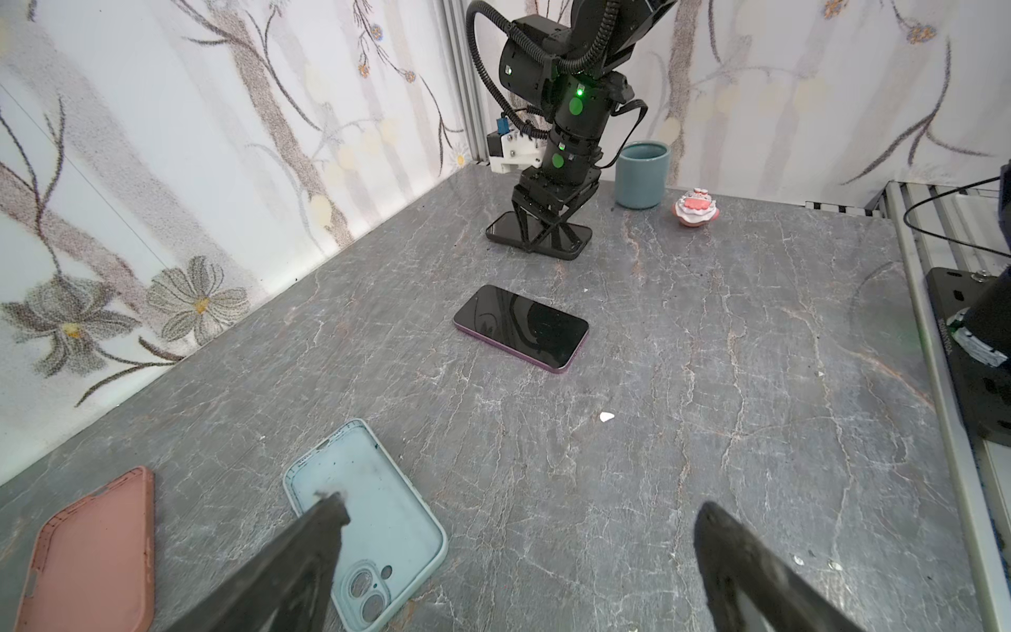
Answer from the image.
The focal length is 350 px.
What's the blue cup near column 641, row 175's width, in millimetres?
72 millimetres, roughly.
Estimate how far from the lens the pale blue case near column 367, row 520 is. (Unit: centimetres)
Roughly 27.0 centimetres from the viewpoint.
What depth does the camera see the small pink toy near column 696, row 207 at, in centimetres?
Roughly 46.9 centimetres.
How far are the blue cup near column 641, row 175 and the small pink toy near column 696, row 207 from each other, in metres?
It's about 0.090 metres.
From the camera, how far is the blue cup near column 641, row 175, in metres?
Depth: 0.511 metres.
